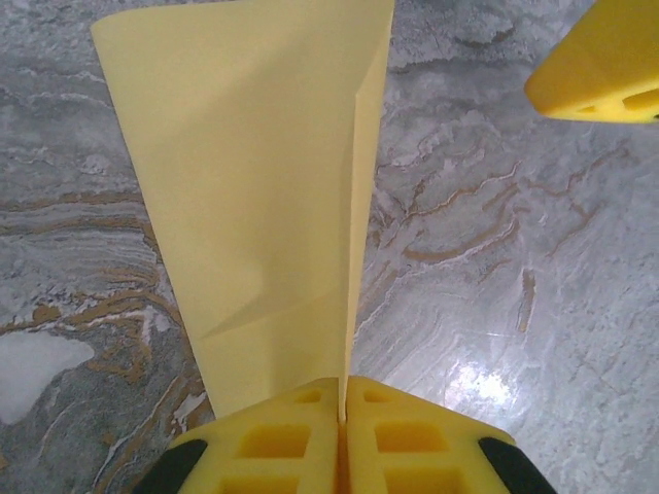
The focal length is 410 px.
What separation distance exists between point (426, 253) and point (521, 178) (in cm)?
5.9

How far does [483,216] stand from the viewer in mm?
149

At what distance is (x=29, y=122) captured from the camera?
0.353 ft

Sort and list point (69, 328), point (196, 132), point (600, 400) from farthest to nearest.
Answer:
point (600, 400)
point (196, 132)
point (69, 328)

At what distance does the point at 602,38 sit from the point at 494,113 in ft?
0.166

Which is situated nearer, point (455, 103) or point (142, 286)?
point (142, 286)

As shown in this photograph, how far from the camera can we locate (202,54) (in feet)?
0.419

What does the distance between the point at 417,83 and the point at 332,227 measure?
0.075 metres

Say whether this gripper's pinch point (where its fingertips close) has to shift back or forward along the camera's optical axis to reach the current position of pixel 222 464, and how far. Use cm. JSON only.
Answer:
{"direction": "back", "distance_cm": 3.6}

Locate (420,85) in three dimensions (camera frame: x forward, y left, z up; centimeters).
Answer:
(15.9, -3.4, 6.4)

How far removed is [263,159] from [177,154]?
0.025 meters

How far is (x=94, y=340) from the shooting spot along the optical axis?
98mm

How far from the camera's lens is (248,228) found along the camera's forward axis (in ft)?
0.382

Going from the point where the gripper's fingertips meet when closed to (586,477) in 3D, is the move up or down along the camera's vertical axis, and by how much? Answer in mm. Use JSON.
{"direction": "down", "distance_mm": 40}

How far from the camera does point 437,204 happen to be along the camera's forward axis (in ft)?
0.472

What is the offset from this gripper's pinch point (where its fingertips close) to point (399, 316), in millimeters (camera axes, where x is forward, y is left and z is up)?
(33, -19, 14)

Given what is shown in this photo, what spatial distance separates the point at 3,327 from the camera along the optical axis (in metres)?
0.093

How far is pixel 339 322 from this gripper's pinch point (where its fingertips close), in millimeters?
27

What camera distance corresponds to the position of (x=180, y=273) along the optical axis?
0.109 meters

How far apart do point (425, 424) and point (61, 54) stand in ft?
0.449

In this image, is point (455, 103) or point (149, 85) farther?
point (455, 103)

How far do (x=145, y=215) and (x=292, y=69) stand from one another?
6.9 cm

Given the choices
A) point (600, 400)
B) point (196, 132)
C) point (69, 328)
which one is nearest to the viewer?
point (69, 328)

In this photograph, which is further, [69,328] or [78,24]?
[78,24]

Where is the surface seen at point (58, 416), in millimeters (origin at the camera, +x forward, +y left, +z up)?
(91, 63, -39)

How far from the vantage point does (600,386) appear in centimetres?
14.4

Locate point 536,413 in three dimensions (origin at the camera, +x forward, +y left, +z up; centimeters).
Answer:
(13.2, -6.7, -5.5)
